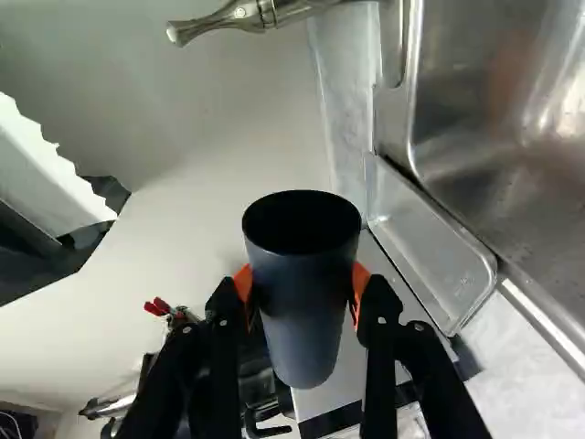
[request] For this image, determine the depth of point (x=235, y=26). I need it in metres.
[reply] 0.251 meters
[request] What depth does the camera see the shallow tray at pixel (x=409, y=225) at, in metres?
[reply] 0.442 meters
[request] Could you tell me how far apart point (x=401, y=405) and point (x=107, y=363) really are, in metres?
[reply] 1.146 meters
[request] Judging by depth only, is point (x=186, y=395) nearer to the viewer than point (x=107, y=363)? Reply YES or NO.
[reply] YES
[request] How far is the shallow tray at pixel (x=409, y=225) to point (x=163, y=270), in metres?
[reply] 0.652 meters
[request] Please report the distance between the lens and point (x=163, y=270). I need it in metres.
[reply] 0.621 meters
[request] Distance of point (x=124, y=379) from the lens, in metres?
[reply] 1.007 meters
[request] What's the distance to point (x=401, y=405) from the camera position, in metres?
[reply] 0.342 meters
